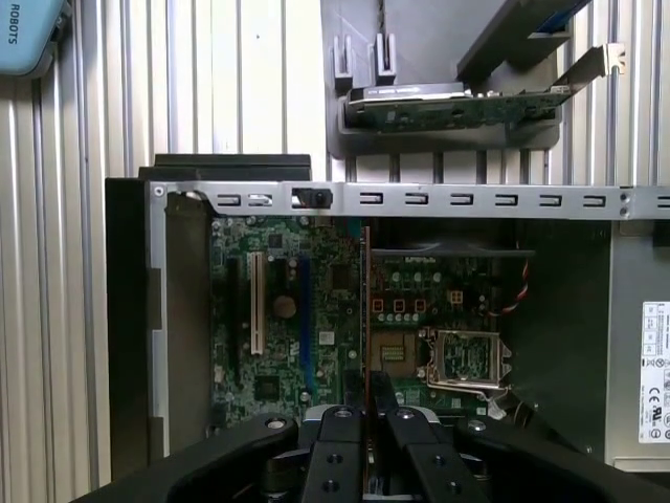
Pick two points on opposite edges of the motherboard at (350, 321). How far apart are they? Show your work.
True size ≈ 24.8 cm
Opposite edges: (212, 322), (496, 320)
Apparent size = √((496 - 212)² + (322 - 320)²) = 284 px
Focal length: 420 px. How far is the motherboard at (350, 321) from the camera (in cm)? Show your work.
Distance = focal length · true size / apparent size = 420 · 24.8 / 284 = 36.7 cm
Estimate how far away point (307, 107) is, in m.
0.363
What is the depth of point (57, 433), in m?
0.372
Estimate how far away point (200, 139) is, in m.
0.363
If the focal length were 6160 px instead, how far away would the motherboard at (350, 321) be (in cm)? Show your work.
Distance = focal length · true size / apparent size = 6160 · 24.8 / 284 = 537.9 cm
